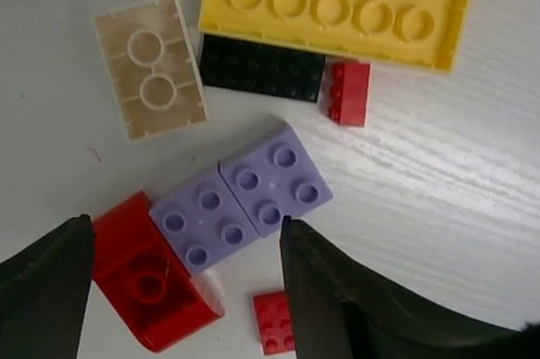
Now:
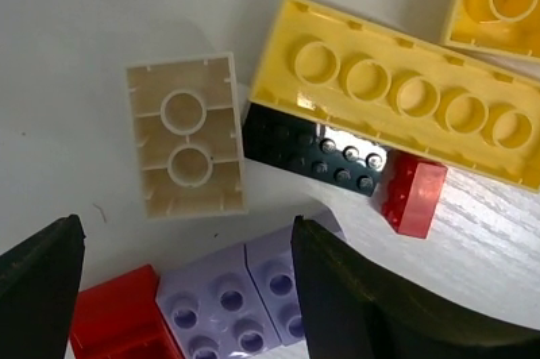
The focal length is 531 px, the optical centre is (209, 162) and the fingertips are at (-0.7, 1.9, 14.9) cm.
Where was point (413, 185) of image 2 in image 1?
[345, 84]
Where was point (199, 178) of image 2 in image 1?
[167, 101]
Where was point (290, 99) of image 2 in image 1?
[231, 26]
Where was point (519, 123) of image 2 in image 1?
[422, 18]
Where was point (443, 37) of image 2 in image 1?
out of view
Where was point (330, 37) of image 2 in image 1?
out of view
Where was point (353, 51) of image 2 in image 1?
out of view
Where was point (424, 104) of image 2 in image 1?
[342, 15]
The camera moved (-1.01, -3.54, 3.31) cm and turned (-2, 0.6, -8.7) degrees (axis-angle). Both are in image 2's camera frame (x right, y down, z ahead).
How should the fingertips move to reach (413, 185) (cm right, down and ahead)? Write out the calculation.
In image 1: (345, 84)
Lens distortion: small
Without the rotation = (345, 84) rotated by (2, -0.6, 8.7) degrees = (351, 86)
Parallax in y = 86 - 185 = -99 px
Pixels from centre = 86 - 162 = -76 px
Depth = (focal length * move down - pixels from centre * move ahead) / parallax = (531 * (-3.54) - (-76) * 3.31) / (-99) = (-1879.74 - (-251.56)) / (-99) = -1628.18 / (-99) = 16.4 cm
Right of the camera = (x - centre x) * depth / focal length = (413 - 209) * 16.4 / 531 = 6.3 cm
Down from the camera = (y - centre y) * depth / focal length = (185 - 162) * 16.4 / 531 = 0.7 cm
From the fingertips = (right, down, depth) - fingertips = (6.3, 0.7, 16.4) - (-0.7, 1.9, 14.9) = (7.0, -1.2, 1.5) cm
If I closed now, would that point be between the fingertips? no
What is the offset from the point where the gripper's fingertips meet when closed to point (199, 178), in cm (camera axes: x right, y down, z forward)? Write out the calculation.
In image 1: (167, 101)
Lens distortion: small
Without the rotation = (167, 101) rotated by (2, -0.6, 8.7) degrees = (172, 76)
Parallax in y = 76 - 178 = -102 px
Pixels from centre = 76 - 162 = -86 px
Depth = (focal length * move down - pixels from centre * move ahead) / parallax = (531 * (-3.54) - (-86) * 3.31) / (-102) = (-1879.74 - (-284.66)) / (-102) = -1595.08 / (-102) = 15.6 cm
Right of the camera = (x - centre x) * depth / focal length = (199 - 209) * 15.6 / 531 = -0.3 cm
Down from the camera = (y - centre y) * depth / focal length = (178 - 162) * 15.6 / 531 = 0.5 cm
From the fingertips = (right, down, depth) - fingertips = (-0.3, 0.5, 15.6) - (-0.7, 1.9, 14.9) = (0.4, -1.4, 0.7) cm
If I closed now, would that point be between the fingertips? no
